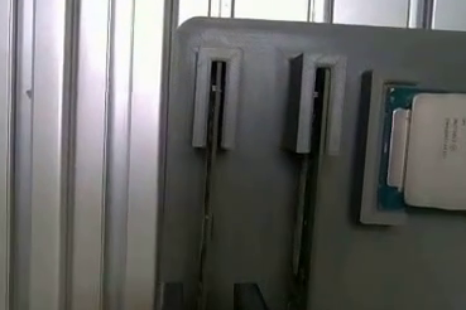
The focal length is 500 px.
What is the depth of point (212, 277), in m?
0.199
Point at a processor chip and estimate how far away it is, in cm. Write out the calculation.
Position in the image: (462, 132)
Endpoints: (454, 209), (465, 95)
Size in pixels = √((465 − 454)² + (209 − 95)²) = 115 px
True size ≈ 4.2 cm
Distance from the camera = focal length × true size ÷ size in pixels = 500 × 4.2 ÷ 115 = 18.3 cm
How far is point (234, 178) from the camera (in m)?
0.197
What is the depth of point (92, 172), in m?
0.206
